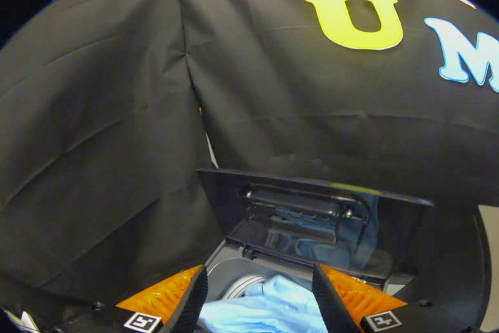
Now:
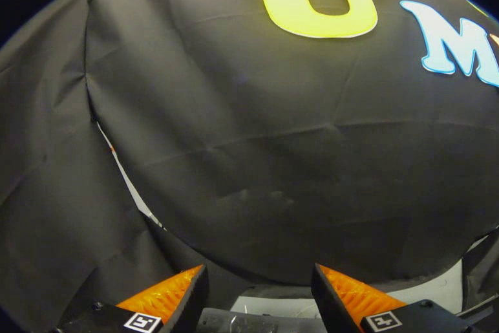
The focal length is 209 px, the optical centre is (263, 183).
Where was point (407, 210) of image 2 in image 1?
[417, 192]
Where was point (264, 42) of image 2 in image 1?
[318, 51]
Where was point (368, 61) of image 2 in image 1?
[391, 70]
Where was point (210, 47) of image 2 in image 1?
[282, 50]
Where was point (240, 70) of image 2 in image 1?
[301, 68]
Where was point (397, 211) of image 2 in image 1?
[409, 191]
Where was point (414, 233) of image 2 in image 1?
[422, 216]
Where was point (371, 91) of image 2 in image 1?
[392, 92]
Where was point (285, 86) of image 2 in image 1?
[330, 83]
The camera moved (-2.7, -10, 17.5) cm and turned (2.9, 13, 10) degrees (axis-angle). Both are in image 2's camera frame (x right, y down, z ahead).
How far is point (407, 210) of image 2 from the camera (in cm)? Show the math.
In image 1: (417, 192)
Lens distortion: too large to triangulate
Depth ≈ 47.7 cm
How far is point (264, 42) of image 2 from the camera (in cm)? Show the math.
In image 1: (318, 51)
Lens distortion: too large to triangulate
Depth ≈ 29.9 cm
